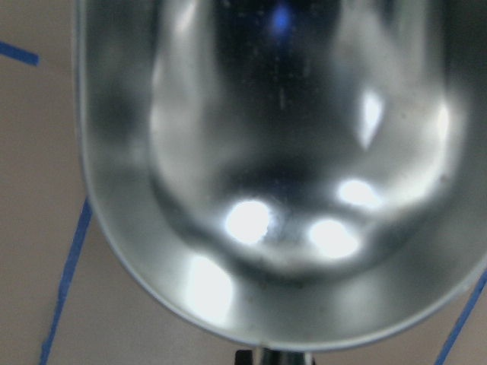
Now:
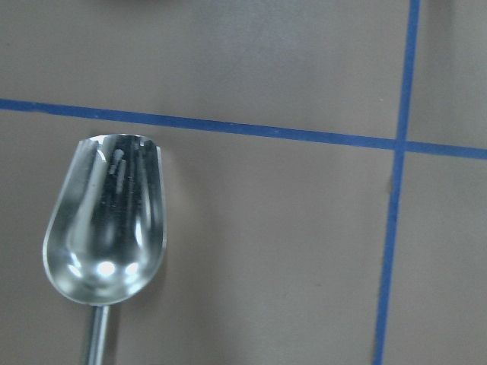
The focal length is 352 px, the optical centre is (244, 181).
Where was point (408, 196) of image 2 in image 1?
out of view
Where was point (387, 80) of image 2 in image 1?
out of view
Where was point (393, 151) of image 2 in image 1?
out of view
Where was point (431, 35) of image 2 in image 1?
out of view
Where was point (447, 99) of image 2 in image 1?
out of view
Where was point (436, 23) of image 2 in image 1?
out of view
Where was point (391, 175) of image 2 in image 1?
out of view
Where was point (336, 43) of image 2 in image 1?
out of view
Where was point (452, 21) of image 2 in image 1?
out of view
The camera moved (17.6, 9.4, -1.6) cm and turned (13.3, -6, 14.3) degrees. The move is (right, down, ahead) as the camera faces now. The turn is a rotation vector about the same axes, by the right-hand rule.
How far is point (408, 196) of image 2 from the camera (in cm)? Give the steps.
Same point in image 1: out of view, so can't triangulate
Depth by eye: about 33.6 cm
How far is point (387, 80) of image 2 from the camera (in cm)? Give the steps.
Same point in image 1: out of view, so can't triangulate
Depth by eye: about 33.8 cm
